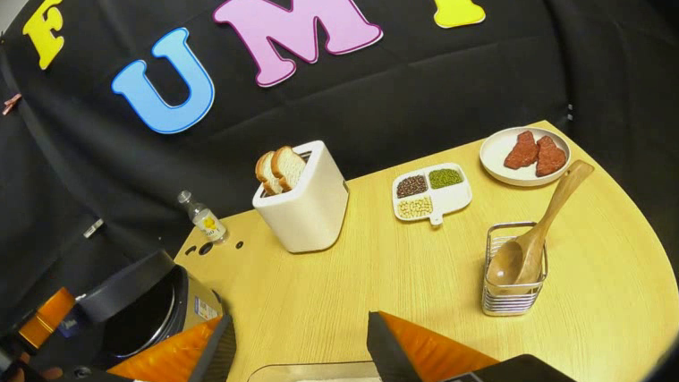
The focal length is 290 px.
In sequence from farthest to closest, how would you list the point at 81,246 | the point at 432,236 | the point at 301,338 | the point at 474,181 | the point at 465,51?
1. the point at 81,246
2. the point at 465,51
3. the point at 474,181
4. the point at 432,236
5. the point at 301,338

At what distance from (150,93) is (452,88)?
0.866 metres

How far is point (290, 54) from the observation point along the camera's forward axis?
2.136 ft

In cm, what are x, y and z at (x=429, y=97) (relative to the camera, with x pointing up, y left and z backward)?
(28.6, -25.5, -73.0)

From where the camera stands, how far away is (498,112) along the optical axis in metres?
0.748

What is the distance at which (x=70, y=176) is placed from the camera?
0.678 m

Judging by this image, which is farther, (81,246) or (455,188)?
(81,246)

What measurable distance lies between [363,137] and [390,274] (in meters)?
0.471

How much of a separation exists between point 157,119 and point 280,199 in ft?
1.837

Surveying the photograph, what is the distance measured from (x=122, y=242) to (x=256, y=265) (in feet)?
2.247

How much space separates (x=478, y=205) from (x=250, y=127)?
625mm

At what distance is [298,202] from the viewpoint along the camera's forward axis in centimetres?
50.9

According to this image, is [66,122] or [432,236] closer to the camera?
[432,236]

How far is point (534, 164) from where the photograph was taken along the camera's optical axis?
0.489m

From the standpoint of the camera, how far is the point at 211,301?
428 mm

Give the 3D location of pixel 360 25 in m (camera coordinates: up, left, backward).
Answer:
(0.466, -0.068, -0.612)

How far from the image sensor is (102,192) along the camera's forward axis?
0.766m

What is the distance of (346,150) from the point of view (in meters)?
0.822

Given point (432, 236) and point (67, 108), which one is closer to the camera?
point (432, 236)

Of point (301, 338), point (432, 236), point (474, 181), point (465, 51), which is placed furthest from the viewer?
point (465, 51)

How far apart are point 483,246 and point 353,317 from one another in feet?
0.792

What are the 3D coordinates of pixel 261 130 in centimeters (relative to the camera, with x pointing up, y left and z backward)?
(19.7, 21.7, -78.0)

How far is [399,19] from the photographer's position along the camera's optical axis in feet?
1.971
